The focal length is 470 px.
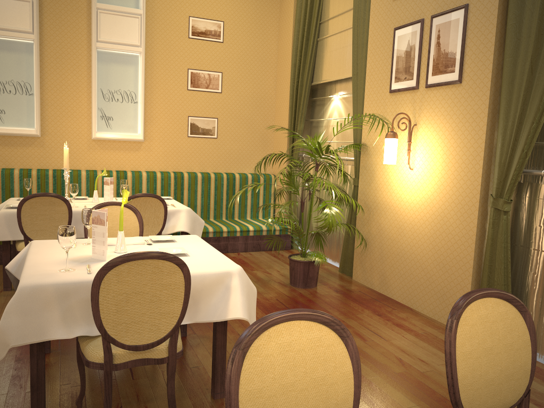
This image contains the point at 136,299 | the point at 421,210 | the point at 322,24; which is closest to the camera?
the point at 136,299

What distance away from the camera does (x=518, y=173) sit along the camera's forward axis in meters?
3.41

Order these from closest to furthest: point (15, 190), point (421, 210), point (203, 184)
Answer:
1. point (421, 210)
2. point (15, 190)
3. point (203, 184)

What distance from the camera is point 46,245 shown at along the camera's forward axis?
294 centimetres

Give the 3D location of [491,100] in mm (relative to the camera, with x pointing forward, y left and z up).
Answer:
(3580, -1669, 785)

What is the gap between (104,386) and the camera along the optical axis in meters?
2.14

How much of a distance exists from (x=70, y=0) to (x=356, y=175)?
4.17 meters

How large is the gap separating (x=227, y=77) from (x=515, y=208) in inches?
177

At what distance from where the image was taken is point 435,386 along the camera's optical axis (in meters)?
2.92

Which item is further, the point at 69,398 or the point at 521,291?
the point at 521,291

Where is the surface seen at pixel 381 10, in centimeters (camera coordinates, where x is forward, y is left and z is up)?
(477, -111, 195)

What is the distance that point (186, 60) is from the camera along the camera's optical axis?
6555 mm

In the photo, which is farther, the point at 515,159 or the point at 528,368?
the point at 515,159

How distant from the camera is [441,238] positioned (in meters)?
4.03

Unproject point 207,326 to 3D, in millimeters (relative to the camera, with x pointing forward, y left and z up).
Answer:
(3711, 508, -969)

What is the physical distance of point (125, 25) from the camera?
6133mm

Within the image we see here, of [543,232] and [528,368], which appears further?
[543,232]

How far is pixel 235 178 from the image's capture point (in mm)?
6871

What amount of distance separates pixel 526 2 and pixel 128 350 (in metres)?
3.42

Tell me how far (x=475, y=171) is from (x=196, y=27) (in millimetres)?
4465

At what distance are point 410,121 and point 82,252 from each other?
2987 millimetres

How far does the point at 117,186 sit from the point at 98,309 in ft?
14.5

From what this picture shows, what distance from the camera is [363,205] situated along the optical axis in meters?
5.08
